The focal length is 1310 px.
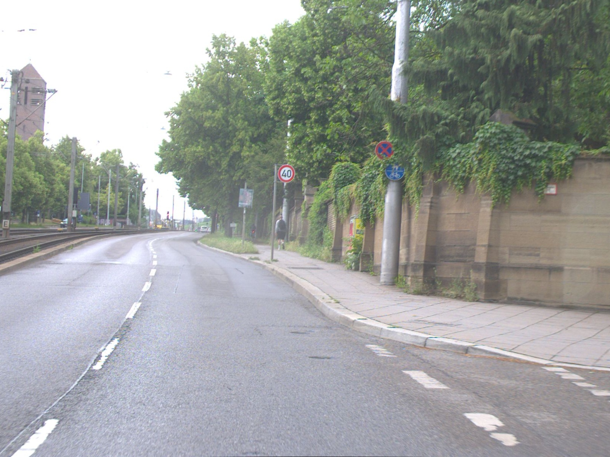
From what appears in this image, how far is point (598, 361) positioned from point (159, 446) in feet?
25.2

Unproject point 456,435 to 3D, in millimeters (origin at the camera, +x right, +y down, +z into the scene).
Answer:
(1061, 1440, 9144)

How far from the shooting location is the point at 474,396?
448 inches

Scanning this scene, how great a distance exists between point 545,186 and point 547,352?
8.43m

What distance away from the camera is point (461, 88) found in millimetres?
26779

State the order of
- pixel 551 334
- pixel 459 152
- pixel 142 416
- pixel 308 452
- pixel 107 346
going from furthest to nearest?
pixel 459 152 > pixel 551 334 > pixel 107 346 > pixel 142 416 > pixel 308 452

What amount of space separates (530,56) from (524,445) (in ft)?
51.5

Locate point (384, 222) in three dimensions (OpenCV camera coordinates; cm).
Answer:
(208, -14, 3409)

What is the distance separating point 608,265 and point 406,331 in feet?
24.2

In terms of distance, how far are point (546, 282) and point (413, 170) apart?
5.42 m

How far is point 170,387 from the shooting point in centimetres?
1136

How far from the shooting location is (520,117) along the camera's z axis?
81.8ft

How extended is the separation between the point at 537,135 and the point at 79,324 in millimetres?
11099

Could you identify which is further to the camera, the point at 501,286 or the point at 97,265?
the point at 97,265

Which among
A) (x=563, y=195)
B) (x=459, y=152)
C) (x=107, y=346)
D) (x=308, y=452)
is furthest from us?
(x=459, y=152)

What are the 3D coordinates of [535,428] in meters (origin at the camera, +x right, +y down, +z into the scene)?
(1.70, 1.46, 9.61)

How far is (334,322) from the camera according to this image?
19046 mm

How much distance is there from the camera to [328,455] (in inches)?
331

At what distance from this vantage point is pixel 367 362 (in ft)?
45.9

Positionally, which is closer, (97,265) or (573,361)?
(573,361)

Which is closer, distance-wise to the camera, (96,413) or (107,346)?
(96,413)

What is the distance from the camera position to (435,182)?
84.1 ft

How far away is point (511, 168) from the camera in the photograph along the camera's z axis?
23469mm
